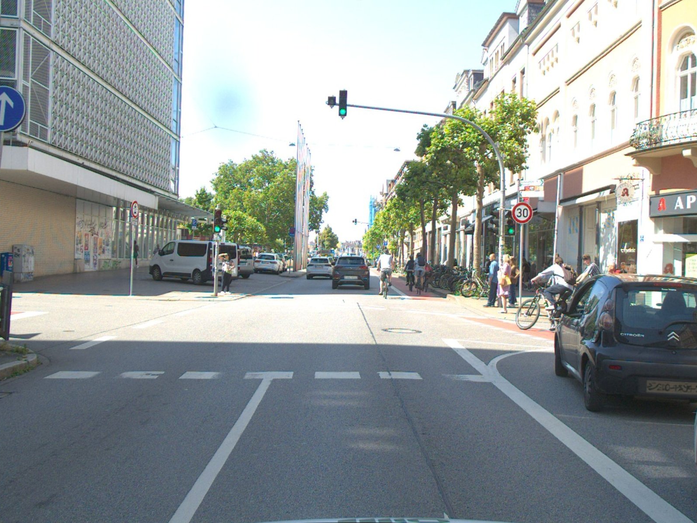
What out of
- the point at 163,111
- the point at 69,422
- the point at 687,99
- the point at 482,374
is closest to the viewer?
the point at 69,422

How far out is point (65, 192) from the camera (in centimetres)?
3413

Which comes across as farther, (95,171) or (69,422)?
(95,171)

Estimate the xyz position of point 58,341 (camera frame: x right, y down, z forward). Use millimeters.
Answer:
(-5103, 1335, 12446)

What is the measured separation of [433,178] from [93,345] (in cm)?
2654

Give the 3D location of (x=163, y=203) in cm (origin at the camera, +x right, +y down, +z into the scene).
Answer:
(-1221, -364, 4658)

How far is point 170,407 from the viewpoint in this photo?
7.32 metres

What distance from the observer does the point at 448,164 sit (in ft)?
118

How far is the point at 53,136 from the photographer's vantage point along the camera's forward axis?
30.2 meters

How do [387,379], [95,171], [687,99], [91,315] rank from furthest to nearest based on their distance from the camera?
[95,171]
[687,99]
[91,315]
[387,379]

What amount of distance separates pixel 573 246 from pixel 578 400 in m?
25.7

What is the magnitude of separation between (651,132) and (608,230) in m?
6.47

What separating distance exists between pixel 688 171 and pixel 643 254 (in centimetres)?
333

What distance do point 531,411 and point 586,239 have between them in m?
25.5

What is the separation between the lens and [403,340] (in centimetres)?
1305

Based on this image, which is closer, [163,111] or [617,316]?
[617,316]

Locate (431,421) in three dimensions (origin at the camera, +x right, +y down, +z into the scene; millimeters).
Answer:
(789, 1447, 6672)

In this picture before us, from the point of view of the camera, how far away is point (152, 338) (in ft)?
41.5

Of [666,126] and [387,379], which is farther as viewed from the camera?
[666,126]

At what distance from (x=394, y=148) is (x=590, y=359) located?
44677 millimetres

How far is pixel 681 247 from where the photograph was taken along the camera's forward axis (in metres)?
23.7

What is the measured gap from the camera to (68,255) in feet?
114

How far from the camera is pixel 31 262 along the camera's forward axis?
97.7 feet
